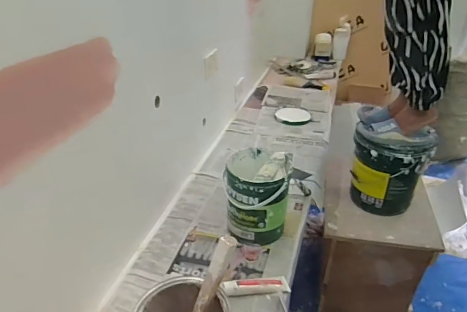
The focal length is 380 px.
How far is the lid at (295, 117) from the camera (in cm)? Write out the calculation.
Endpoints: (274, 115), (311, 117)
Real span ≈ 17.7 cm
Span in the image = √((311 − 274)² + (117 − 115)²) = 37 px
Distance = focal length × real span ÷ span in the image = 380 × 17.7 ÷ 37 = 181.8 cm
